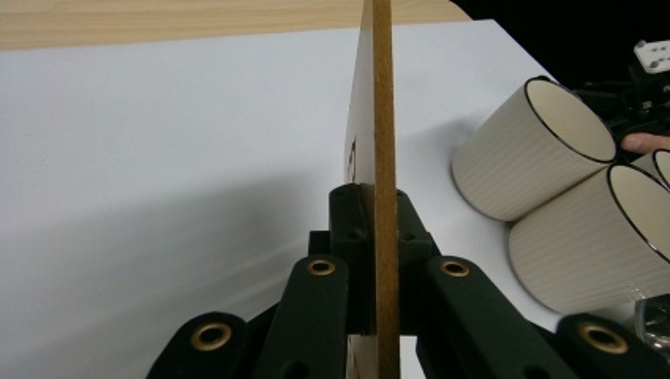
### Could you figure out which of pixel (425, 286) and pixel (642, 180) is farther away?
Pixel (642, 180)

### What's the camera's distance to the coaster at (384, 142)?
0.078 meters

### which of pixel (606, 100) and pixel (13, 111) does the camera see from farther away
Pixel (606, 100)

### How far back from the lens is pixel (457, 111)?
0.388 meters

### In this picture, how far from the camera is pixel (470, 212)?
0.303 meters

